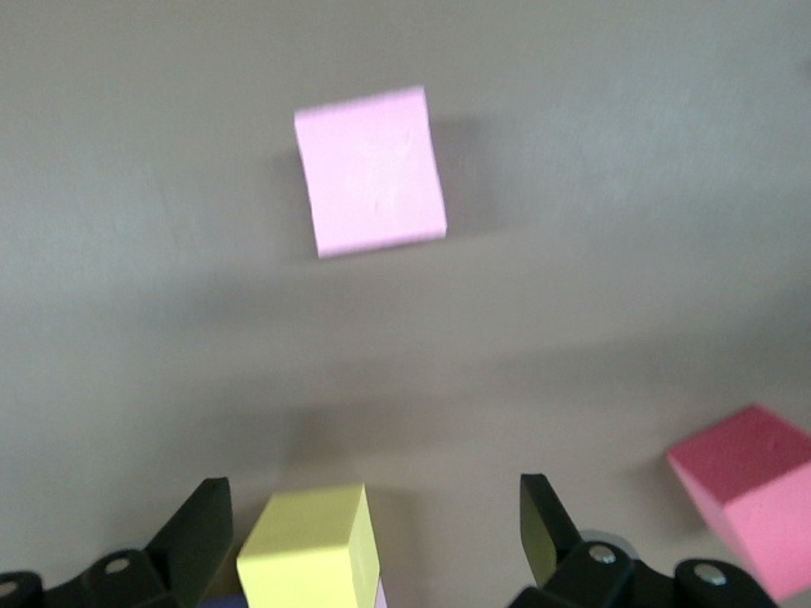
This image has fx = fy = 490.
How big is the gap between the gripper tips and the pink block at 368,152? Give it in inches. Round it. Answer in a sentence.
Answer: From the end effector fingertips to the pink block at 368,152 it is 5 in.
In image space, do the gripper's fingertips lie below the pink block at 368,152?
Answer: Yes.
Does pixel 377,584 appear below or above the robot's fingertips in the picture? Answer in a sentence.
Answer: Pixel 377,584 appears below the robot's fingertips in the picture.
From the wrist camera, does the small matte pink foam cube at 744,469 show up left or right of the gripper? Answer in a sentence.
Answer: With the gripper as reference, the small matte pink foam cube at 744,469 sits to the right.
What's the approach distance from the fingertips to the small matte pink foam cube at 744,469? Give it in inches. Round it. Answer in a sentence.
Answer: Measured along the approach axis, the fingertips are short of the small matte pink foam cube at 744,469 by 3 in.
